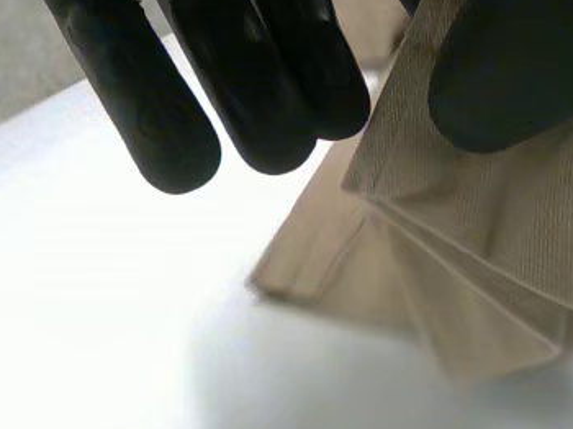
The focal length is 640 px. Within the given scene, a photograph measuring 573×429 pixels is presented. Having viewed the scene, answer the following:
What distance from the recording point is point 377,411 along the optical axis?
0.720 feet

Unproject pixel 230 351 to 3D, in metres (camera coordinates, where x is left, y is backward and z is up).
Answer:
(0.023, -0.273, -0.056)

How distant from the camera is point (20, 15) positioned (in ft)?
2.17

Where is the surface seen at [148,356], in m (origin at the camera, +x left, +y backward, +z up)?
(0.060, -0.295, -0.062)

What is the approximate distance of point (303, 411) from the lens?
233mm

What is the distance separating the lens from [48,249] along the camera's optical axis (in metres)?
0.42

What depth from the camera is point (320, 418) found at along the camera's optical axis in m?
0.23

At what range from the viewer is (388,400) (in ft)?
0.73

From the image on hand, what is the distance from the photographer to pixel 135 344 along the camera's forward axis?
12.05 inches

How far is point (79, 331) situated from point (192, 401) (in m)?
0.10

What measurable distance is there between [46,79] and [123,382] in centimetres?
49.6

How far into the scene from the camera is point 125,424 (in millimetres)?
268

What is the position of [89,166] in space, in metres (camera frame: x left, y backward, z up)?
(0.149, -0.506, 0.038)

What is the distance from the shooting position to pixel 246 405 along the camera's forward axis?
0.25 meters
